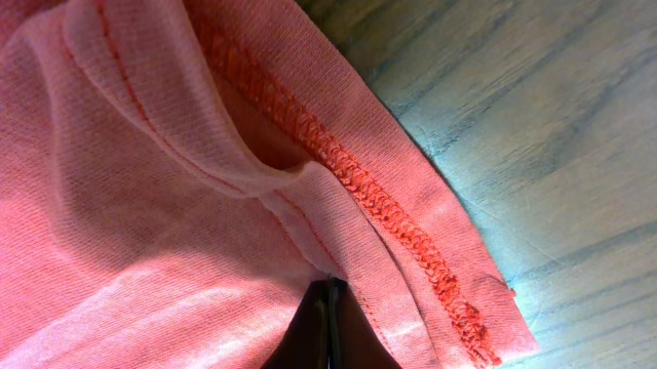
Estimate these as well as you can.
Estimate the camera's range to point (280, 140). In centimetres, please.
7.2 centimetres
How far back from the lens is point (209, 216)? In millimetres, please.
81 millimetres
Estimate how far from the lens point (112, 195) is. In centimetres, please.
7.3 centimetres
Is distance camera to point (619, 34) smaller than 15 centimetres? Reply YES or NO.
YES
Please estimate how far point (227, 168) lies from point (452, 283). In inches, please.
2.8 inches
